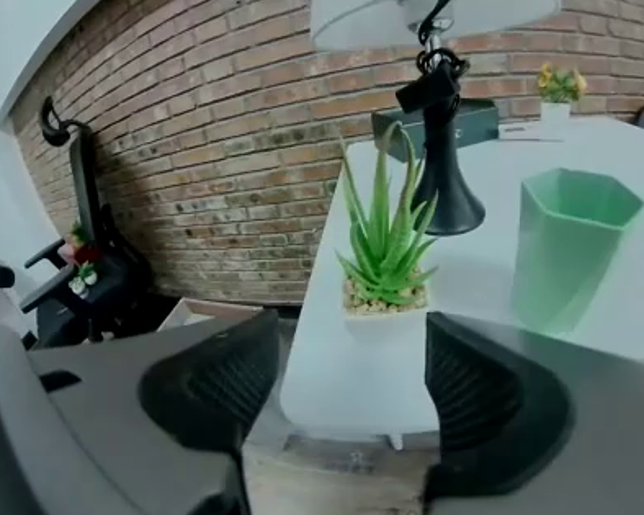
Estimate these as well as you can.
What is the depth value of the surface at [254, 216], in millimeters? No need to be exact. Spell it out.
Eight hundred seventy-nine millimetres.
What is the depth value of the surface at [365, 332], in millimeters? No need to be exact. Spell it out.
One hundred eighty-nine millimetres.
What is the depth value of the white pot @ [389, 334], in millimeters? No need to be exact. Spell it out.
One hundred eighty-one millimetres.
